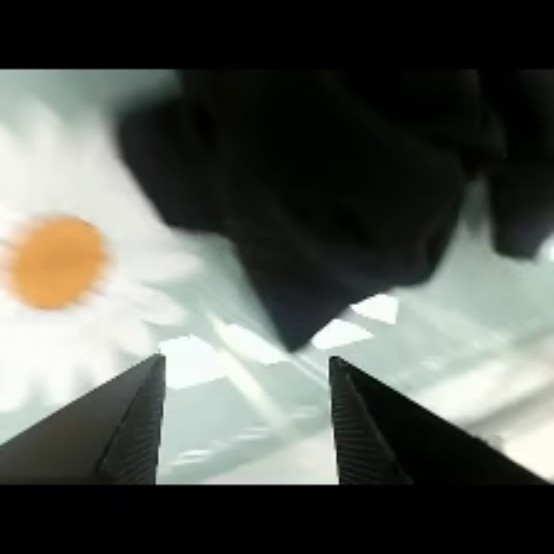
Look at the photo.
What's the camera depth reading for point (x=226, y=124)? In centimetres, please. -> Its depth is about 24.0 cm.
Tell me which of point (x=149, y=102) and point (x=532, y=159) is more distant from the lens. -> Point (x=532, y=159).
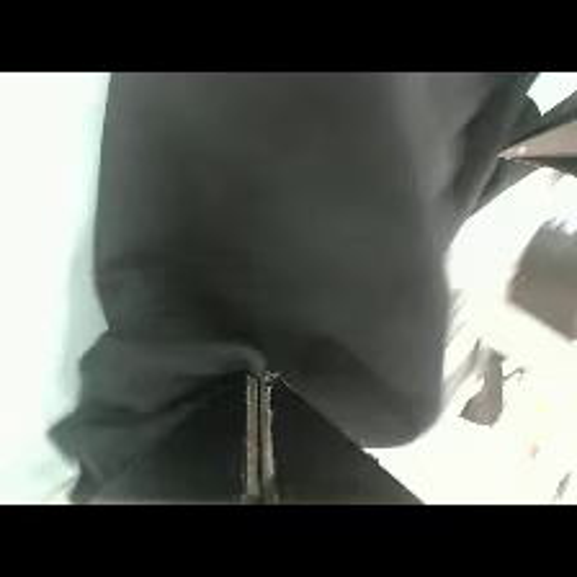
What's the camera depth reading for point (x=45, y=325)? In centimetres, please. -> Its depth is about 19.4 cm.
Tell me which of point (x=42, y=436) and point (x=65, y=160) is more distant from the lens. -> Point (x=42, y=436).
